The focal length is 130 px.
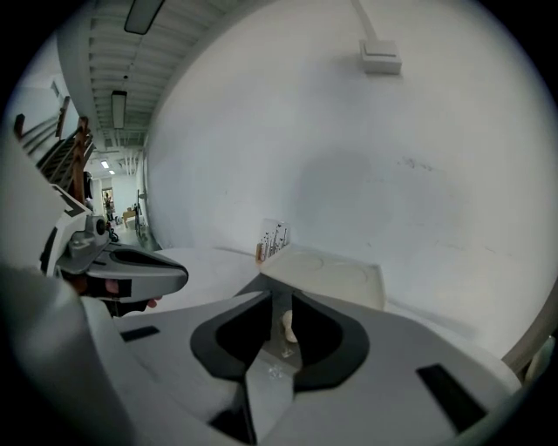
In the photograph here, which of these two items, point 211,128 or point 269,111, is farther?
point 211,128

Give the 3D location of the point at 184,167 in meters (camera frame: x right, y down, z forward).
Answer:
(-0.588, -0.359, 0.663)

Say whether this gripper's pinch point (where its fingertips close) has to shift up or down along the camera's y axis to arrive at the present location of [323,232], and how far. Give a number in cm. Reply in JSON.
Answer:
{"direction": "up", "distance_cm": 3.8}

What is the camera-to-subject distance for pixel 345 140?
24.2 centimetres

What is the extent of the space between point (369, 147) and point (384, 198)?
0.365ft

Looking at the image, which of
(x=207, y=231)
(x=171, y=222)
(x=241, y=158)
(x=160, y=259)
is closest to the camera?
(x=160, y=259)

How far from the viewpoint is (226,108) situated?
39.4 cm

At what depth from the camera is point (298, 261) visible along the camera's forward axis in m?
0.300

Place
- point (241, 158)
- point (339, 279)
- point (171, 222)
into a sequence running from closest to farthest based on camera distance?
point (339, 279) → point (241, 158) → point (171, 222)

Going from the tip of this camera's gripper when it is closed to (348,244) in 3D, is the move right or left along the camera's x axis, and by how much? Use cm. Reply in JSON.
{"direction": "right", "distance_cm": 16.9}

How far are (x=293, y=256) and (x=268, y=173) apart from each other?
0.794ft

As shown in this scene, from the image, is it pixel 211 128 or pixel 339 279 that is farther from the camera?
pixel 211 128

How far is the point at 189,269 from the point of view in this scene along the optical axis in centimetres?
34.6

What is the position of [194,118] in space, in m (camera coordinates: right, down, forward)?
(-0.470, -0.596, 0.525)

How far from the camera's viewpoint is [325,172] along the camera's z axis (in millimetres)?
283

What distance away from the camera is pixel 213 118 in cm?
44.5

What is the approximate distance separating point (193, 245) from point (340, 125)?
37.70 inches

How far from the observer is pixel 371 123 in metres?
0.201

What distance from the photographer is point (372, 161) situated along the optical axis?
22.4cm

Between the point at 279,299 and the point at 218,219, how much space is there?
1.418ft

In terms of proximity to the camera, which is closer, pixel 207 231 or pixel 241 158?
pixel 241 158

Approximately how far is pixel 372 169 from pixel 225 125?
1.717ft

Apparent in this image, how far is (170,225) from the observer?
103.1 cm

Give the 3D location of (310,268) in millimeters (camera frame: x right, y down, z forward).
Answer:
(67, 94, 275)

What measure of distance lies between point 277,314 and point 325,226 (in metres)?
0.225

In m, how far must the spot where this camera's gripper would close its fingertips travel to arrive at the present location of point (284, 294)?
0.188

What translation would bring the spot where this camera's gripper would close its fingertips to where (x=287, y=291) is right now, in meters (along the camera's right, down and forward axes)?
(0.022, 0.087, 0.156)
